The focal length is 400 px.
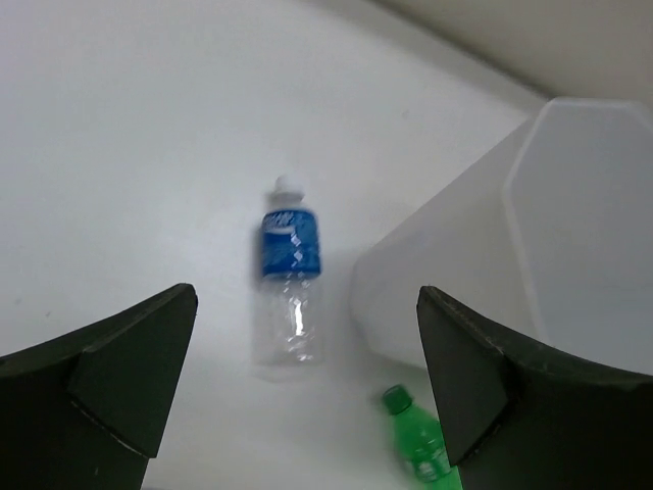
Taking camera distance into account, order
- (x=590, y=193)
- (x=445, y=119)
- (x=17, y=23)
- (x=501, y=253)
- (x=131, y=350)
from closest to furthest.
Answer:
(x=131, y=350), (x=501, y=253), (x=590, y=193), (x=17, y=23), (x=445, y=119)

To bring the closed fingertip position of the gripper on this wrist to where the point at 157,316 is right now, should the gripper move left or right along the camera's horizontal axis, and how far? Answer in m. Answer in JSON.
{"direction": "left", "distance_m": 0.042}

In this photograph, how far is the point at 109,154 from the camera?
43.5cm

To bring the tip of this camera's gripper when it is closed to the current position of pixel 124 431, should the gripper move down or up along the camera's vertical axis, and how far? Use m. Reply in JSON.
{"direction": "down", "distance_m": 0.028}

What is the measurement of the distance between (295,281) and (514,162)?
0.280 meters

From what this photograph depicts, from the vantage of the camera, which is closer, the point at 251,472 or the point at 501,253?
the point at 501,253

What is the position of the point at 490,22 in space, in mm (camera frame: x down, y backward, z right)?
(-340, -596, 258)

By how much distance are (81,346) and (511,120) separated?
721 millimetres

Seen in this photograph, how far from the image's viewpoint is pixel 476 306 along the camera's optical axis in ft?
0.850

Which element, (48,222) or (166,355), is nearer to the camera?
(166,355)

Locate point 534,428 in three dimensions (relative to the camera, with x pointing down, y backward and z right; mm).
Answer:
(31, -69, 37)

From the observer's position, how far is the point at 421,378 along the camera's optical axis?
499 millimetres

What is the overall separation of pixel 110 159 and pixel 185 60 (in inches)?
6.21

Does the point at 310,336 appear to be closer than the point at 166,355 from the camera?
No

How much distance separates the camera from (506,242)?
0.226 metres

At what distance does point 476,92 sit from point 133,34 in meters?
0.509

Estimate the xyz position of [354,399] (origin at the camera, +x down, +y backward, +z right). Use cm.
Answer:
(17.5, -46.4, 4.2)

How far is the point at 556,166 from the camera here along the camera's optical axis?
0.334 m

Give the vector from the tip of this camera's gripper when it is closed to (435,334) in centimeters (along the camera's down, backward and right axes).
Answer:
(1.0, 2.2, 4.2)

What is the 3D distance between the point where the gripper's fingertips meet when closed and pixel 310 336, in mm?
326

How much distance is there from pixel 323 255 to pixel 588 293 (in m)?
0.276

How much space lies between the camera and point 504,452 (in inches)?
3.16

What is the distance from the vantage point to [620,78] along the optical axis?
2.064 feet

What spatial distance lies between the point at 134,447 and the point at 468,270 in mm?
221

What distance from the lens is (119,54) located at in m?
0.463

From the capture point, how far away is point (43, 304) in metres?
0.383

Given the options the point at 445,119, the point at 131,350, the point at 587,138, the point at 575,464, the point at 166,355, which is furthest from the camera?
the point at 445,119
